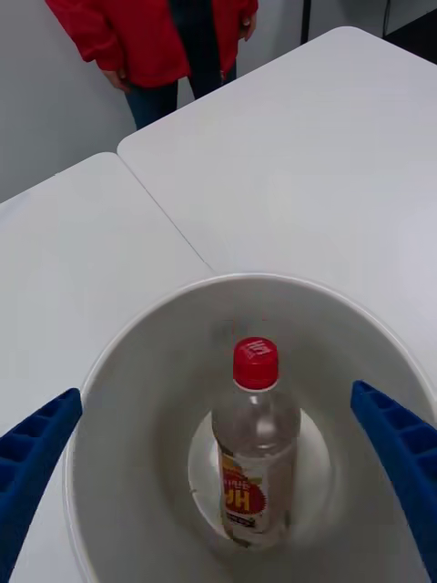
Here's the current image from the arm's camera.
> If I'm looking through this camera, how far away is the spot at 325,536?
Maybe 12.1 inches.
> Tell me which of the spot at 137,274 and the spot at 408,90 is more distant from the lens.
Farther: the spot at 408,90
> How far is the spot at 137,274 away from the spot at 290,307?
My estimate is 12.6 inches.
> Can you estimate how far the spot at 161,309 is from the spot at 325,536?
Straight line: 9.7 inches.
